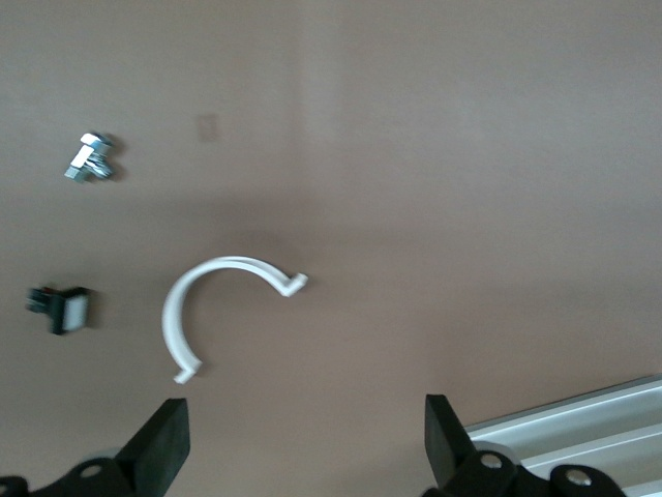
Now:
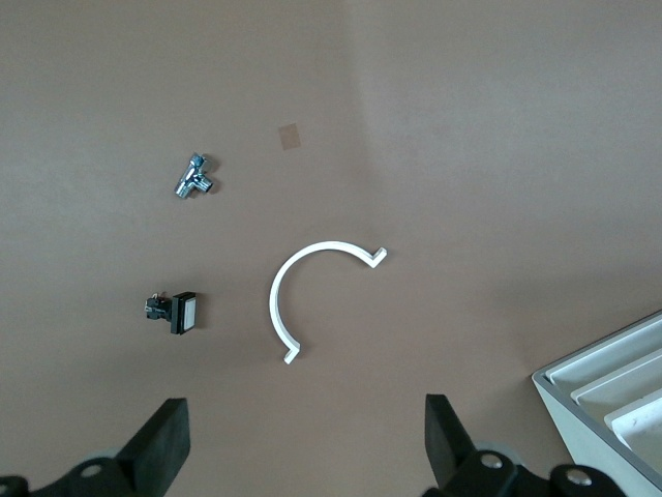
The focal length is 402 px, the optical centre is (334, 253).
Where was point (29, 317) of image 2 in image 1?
out of view
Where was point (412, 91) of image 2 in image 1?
[362, 95]
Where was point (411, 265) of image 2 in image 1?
[333, 297]
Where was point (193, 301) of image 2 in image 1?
[82, 300]
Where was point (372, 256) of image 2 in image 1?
[288, 281]
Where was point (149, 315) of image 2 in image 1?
[30, 307]
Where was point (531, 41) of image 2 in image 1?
[516, 57]
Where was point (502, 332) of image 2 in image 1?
[425, 385]
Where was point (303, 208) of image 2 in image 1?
[217, 214]
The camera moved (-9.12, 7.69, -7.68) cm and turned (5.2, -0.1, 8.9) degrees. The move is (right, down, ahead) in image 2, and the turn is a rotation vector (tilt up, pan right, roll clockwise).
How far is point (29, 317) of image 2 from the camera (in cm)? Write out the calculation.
Same point in image 1: out of view, so can't triangulate
Estimated depth ~ 53.8 cm
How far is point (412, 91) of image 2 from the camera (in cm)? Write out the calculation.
Same point in image 1: (362, 95)
Lens distortion: small
With the camera's turn undone = (362, 95) rotated by (-5.2, 0.1, -8.9) degrees = (341, 133)
Parallax in x = 341 - 412 = -71 px
Pixels from centre = 341 - 334 = 7 px
Depth = (focal length * move right - pixels from centre * move ahead) / parallax = (402 * (-9.12) - 7 * (-7.68)) / (-71) = (-3666.24 - (-53.76)) / (-71) = -3612.48 / (-71) = 50.9 cm
